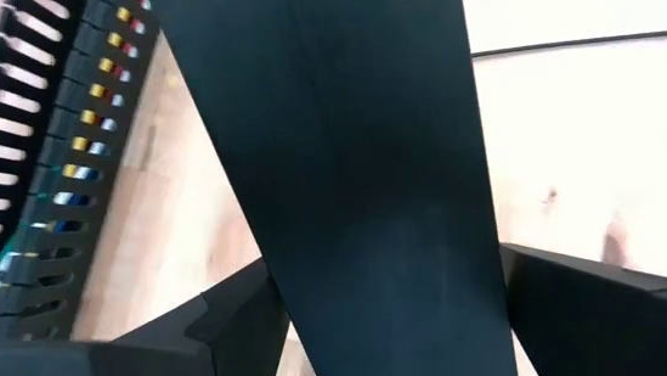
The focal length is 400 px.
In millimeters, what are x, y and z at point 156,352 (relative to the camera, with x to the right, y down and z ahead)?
(-20, 19, 46)

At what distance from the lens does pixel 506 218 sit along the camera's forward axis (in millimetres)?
197

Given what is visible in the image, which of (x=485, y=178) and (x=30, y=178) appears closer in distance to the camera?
(x=485, y=178)

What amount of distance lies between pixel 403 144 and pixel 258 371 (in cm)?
5.3

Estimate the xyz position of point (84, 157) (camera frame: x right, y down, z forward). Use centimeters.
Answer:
(-13.0, -1.6, 21.1)

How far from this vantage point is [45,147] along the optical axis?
0.192 m

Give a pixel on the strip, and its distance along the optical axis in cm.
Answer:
(354, 190), 7.5 cm

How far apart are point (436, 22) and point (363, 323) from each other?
0.205 ft

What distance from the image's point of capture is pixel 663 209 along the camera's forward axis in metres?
0.185

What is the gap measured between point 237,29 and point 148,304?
201 mm

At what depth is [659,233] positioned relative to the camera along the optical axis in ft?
0.604

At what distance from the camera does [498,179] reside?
200mm

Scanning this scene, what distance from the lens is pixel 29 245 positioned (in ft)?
0.634

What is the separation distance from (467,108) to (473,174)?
1.3cm

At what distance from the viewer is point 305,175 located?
0.244 ft

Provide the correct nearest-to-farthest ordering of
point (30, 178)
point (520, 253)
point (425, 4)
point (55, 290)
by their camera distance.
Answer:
point (425, 4) → point (520, 253) → point (55, 290) → point (30, 178)

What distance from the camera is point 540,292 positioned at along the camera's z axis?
80 millimetres

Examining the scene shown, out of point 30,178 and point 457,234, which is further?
point 30,178
